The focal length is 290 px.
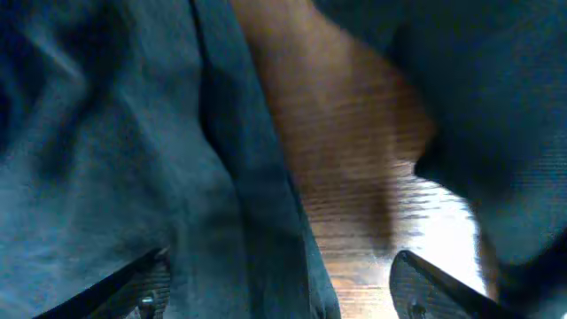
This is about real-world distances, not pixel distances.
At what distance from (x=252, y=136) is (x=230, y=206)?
2.9 cm

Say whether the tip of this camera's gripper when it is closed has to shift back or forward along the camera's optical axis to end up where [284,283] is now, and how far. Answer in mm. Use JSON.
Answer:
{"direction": "forward", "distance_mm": 19}

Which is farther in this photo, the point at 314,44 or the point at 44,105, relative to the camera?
the point at 44,105

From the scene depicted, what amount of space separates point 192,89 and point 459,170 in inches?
3.47

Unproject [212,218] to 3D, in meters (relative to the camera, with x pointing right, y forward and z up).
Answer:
(-0.027, 0.113, -0.023)

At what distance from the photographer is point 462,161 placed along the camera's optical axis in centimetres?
7.7

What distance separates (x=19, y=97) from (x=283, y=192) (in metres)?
0.117

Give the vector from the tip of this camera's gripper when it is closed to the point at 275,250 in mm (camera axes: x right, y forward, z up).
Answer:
(-2, 16, -1)

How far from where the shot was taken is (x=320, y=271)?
11.1 cm

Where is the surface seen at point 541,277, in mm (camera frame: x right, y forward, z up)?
(70, 77, -32)

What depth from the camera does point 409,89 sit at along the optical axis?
0.279 feet

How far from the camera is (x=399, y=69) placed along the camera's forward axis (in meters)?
0.084

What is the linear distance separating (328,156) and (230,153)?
3.5 centimetres

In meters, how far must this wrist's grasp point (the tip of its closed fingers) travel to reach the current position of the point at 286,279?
0.022

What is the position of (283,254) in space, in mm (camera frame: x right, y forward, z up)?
(1, 111, -37)

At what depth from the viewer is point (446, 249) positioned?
96 mm

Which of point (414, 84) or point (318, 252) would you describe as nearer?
point (414, 84)

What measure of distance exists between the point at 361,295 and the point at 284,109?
0.076 metres

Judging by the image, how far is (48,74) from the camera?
0.111 metres

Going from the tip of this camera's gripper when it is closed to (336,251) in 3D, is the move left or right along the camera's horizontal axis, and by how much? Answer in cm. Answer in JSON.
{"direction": "right", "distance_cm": 2.1}

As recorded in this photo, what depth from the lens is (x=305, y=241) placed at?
0.108 metres

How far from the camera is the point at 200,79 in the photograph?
3.91 inches

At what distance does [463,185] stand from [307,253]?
0.189ft

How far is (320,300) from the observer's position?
11.3 centimetres

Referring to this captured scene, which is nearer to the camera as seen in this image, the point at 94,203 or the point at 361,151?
the point at 361,151
